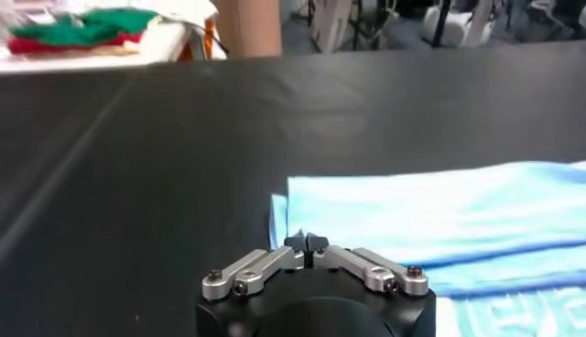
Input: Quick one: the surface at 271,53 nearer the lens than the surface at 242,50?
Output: Yes
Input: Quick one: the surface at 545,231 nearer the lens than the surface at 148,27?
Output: Yes
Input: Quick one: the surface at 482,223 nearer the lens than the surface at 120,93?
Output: Yes
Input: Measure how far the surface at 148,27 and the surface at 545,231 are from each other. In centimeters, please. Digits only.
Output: 78.1
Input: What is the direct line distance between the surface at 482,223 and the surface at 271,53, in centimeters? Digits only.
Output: 140.6
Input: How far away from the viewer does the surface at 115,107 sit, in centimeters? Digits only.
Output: 42.6
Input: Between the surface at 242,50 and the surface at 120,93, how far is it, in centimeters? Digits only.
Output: 155.2
